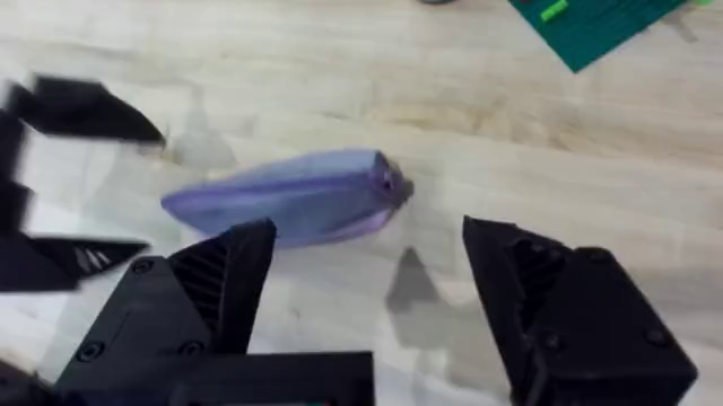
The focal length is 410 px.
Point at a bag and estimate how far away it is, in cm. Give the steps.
Location: (287, 209)
Edges: (191, 226), (403, 179)
Apparent size = √((403 - 191)² + (226 - 179)²) = 217 px
Physical size ≈ 20.5 cm
Depth = focal length × physical size / apparent size = 410 × 20.5 / 217 = 38.7 cm
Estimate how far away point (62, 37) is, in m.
0.605
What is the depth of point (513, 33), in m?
0.407
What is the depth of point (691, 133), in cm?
34.4
